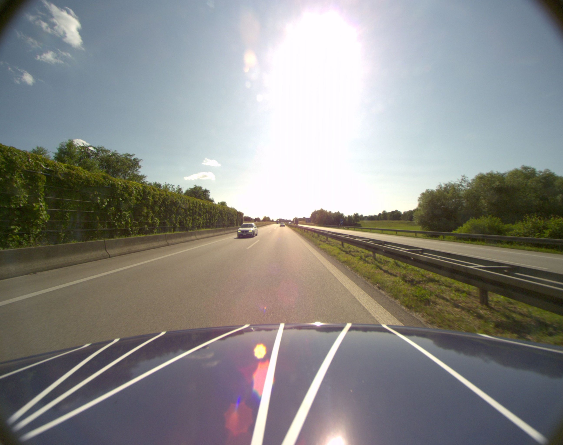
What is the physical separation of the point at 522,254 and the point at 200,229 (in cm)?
2755

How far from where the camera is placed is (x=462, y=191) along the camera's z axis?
3602cm

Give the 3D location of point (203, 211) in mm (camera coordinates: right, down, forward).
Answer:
(-9972, -1721, 24888)

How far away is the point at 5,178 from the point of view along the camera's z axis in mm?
7294

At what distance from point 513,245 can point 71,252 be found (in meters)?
27.2

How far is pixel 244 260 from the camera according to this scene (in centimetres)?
872

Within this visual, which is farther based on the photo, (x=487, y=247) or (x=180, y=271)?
(x=487, y=247)

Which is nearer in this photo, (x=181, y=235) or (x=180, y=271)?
(x=180, y=271)

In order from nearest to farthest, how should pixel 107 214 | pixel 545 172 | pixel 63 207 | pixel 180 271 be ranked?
1. pixel 180 271
2. pixel 63 207
3. pixel 107 214
4. pixel 545 172

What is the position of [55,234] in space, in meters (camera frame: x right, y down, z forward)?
(-10.37, 0.45, 9.02)

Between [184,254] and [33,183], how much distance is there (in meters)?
6.64

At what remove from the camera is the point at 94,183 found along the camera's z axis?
420 inches

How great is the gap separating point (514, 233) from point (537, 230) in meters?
1.26

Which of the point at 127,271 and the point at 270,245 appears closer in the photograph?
the point at 127,271

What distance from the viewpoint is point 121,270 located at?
24.6ft

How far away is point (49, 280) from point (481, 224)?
28219 millimetres

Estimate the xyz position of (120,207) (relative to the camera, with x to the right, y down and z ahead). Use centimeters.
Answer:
(-1014, -106, 1233)

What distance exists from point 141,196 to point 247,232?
9417 millimetres

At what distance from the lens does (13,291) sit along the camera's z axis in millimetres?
5363

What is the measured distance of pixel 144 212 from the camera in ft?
47.3

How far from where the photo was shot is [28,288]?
5.54 metres

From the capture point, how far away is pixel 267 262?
8.27m

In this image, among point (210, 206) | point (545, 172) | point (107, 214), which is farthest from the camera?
point (545, 172)
